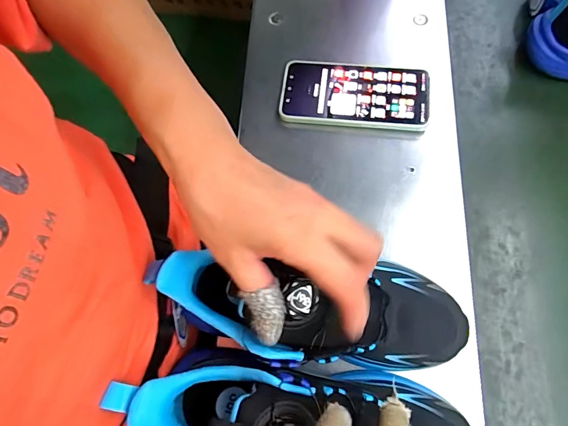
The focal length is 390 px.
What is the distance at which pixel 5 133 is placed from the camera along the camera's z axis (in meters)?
0.179

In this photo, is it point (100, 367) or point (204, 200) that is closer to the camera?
point (204, 200)

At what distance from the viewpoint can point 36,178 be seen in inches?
7.53

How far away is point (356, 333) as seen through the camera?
0.728ft

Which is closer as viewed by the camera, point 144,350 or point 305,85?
point 144,350

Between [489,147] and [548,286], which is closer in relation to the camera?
[548,286]

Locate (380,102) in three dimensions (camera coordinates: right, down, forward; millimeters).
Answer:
(105, -120, 409)

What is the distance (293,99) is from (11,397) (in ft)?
1.131

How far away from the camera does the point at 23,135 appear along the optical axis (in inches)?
7.44

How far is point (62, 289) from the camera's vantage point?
20.5 centimetres

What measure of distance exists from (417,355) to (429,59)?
355 mm

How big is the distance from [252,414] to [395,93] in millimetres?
338

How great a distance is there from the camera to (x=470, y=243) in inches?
15.01

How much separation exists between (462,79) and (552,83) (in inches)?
4.38

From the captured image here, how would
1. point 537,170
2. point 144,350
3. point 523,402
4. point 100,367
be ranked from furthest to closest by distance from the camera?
point 537,170 → point 523,402 → point 144,350 → point 100,367

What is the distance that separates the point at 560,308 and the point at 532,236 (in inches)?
2.94

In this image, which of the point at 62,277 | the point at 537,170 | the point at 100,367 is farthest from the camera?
the point at 537,170

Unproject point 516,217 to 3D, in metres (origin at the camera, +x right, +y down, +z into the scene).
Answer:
(0.244, 0.004, 0.382)

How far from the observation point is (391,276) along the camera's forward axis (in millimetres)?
312

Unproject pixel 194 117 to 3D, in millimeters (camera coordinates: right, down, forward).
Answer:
(-49, -54, 223)

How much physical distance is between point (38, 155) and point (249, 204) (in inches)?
3.99

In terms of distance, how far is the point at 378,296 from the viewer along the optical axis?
289 millimetres

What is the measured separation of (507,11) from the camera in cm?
47.4
